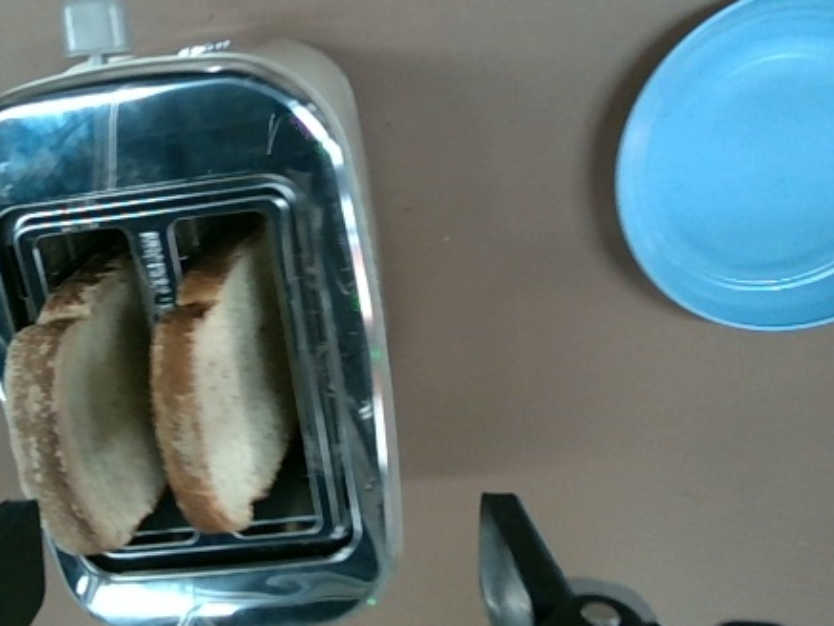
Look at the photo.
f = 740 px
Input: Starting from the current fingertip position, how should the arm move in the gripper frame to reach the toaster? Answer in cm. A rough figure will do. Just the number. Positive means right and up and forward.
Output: [-6, 8, 10]
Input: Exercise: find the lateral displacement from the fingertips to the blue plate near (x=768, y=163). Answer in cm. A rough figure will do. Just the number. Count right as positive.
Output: 27
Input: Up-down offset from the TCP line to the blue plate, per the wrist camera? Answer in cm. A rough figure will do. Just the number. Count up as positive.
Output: 8
